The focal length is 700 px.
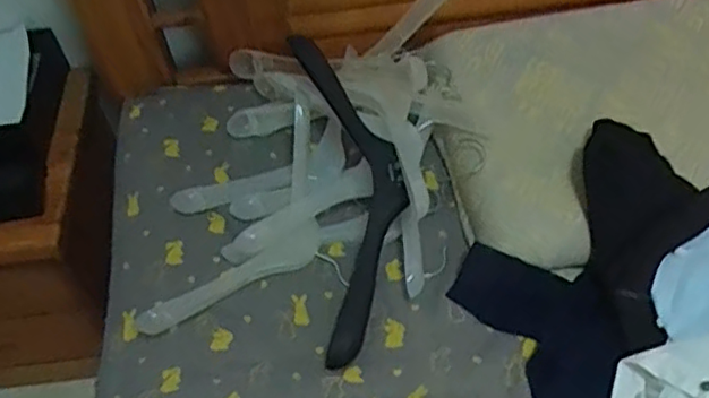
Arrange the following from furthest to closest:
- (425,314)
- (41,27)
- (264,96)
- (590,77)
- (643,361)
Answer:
(41,27) → (264,96) → (590,77) → (425,314) → (643,361)

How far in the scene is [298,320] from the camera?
883 mm

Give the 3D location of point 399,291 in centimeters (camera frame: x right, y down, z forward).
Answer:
(5.7, 11.7, 88.6)

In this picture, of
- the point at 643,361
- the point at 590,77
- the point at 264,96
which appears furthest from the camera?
the point at 264,96

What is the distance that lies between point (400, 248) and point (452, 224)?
0.09 metres

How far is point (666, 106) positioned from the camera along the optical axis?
942 mm

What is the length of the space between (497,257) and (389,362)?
0.631 feet

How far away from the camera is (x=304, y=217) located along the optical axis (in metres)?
0.93

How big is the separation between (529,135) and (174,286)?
50.8 cm

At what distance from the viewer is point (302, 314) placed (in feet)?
2.90

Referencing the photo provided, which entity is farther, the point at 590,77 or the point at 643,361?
the point at 590,77

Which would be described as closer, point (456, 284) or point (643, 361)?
point (643, 361)

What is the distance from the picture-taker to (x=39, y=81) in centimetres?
125.1

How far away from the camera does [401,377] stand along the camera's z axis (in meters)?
0.83

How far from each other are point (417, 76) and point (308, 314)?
1.068ft

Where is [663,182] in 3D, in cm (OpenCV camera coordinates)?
(38.1, -2.0, 86.5)

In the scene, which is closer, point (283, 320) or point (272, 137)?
point (283, 320)

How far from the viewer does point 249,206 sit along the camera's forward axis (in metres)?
0.94

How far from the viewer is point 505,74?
990mm

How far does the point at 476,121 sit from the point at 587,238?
22.0 cm

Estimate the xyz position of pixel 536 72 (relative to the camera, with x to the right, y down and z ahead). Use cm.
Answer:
(25.5, -17.7, 98.1)

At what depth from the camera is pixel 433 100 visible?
997 mm

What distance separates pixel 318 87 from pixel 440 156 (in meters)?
0.20
